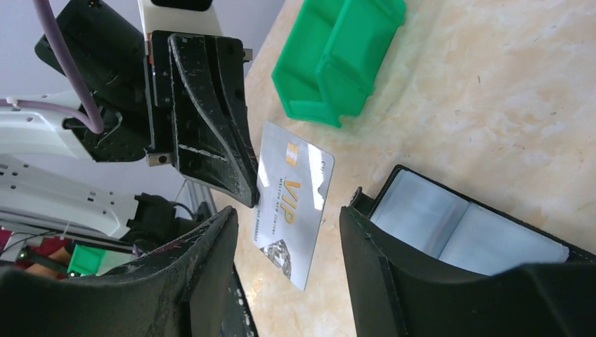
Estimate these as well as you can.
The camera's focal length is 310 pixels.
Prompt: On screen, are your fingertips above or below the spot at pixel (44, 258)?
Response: above

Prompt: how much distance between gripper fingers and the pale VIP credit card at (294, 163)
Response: 1.0 in

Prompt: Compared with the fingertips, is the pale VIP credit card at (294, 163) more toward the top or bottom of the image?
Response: top

